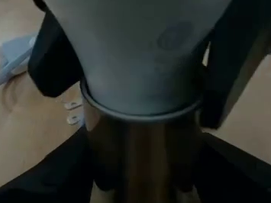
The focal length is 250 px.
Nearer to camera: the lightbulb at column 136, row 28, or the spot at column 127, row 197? The lightbulb at column 136, row 28 sits closer.
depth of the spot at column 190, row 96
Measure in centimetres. The spot at column 190, row 96 sits about 6.5 centimetres away.
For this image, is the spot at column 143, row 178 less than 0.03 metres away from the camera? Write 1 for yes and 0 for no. 0
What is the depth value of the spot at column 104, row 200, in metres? The depth is 0.089 metres.
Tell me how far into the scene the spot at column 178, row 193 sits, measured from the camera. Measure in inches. It's about 3.4 inches away.
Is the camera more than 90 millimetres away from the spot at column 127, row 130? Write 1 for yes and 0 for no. 0
